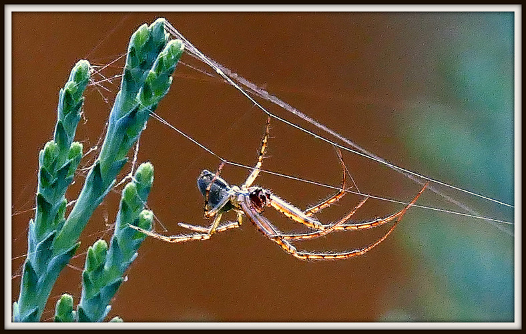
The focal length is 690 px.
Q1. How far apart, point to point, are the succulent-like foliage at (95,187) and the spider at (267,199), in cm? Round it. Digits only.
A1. 2

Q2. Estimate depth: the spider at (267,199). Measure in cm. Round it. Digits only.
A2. 6

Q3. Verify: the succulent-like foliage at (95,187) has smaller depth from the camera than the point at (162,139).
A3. Yep.

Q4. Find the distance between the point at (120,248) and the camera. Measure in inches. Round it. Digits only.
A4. 2

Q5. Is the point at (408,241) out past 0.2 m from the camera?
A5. Nope.

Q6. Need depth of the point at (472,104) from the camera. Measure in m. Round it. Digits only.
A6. 0.09

